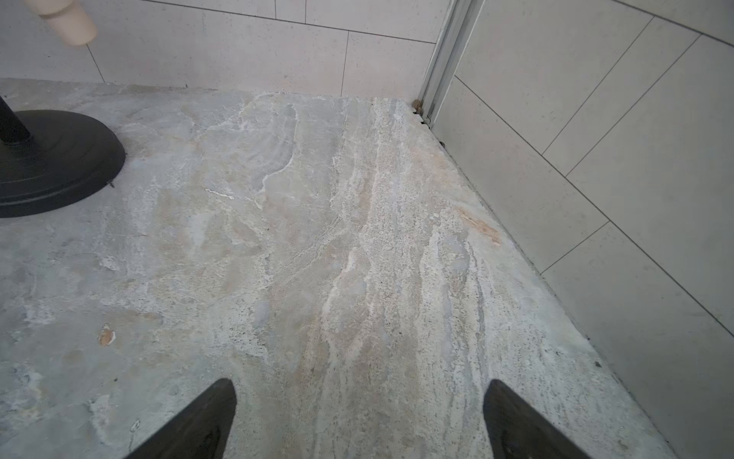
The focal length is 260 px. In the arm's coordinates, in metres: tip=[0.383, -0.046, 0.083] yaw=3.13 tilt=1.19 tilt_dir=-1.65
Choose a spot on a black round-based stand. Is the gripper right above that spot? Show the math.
Black round-based stand: at (62, 153)
Spot straight below the gripper: (330, 429)
Gap right in the image ≈ -0.228 m
Gap up in the image ≈ 0.170 m
Image right, in the arm's axes = (cos(yaw), sin(yaw)) = (cos(3.13), sin(3.13)) = (-1.000, 0.012)
Image up, in the arm's axes = (-sin(yaw), cos(yaw)) = (-0.012, -1.000)
Move = gap right × image right + gap up × image up = -0.228 × (-1.000, 0.012) + 0.170 × (-0.012, -1.000) = (0.226, -0.173) m
Goal = tip + move = (0.383, -0.046) + (0.226, -0.173) = (0.609, -0.219) m
Length of the move = √(0.226² + (-0.173)²) = 0.285 m
Lined up (within 0.02 m)? 0.285 ≥ 0.02, so no
